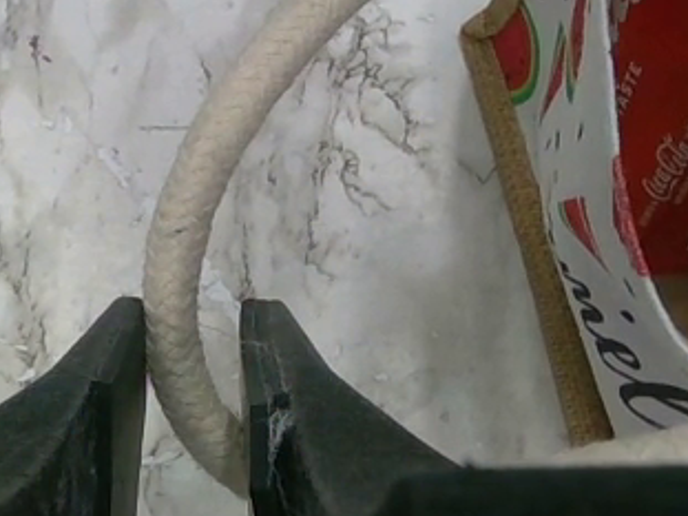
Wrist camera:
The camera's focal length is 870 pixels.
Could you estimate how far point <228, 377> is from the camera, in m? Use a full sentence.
Point <228, 377> sits 0.30 meters from the camera.

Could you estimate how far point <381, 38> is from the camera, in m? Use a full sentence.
Point <381, 38> sits 0.33 meters from the camera.

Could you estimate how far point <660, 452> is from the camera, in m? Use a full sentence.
Point <660, 452> sits 0.14 meters from the camera.

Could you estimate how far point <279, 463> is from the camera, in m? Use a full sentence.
Point <279, 463> sits 0.08 meters from the camera.

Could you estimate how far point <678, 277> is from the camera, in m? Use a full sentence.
Point <678, 277> sits 0.31 meters from the camera.

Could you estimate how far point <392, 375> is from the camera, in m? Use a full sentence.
Point <392, 375> sits 0.30 meters from the camera.

